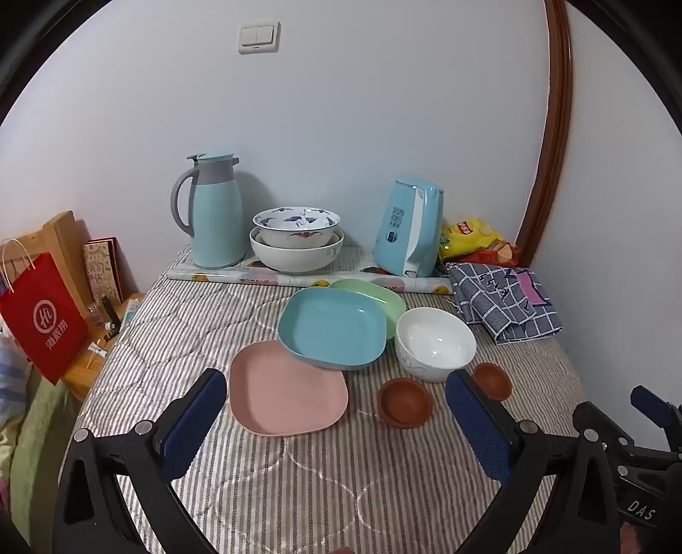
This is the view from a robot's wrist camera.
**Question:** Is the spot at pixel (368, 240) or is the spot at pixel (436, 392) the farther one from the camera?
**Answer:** the spot at pixel (368, 240)

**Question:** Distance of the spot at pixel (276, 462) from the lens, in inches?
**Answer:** ~9.5 in

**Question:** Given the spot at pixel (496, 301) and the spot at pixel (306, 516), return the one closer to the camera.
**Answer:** the spot at pixel (306, 516)

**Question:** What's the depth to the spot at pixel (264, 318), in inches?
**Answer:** ~16.7 in

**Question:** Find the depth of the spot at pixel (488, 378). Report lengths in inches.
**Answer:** ~13.5 in

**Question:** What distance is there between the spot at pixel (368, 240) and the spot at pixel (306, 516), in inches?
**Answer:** ~24.0 in

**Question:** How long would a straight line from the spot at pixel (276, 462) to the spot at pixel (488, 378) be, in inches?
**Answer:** ~12.7 in

